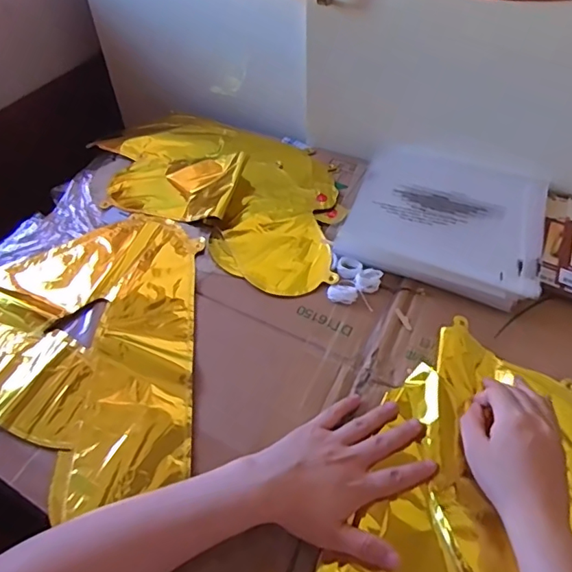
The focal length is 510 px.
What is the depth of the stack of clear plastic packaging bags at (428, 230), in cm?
62.4
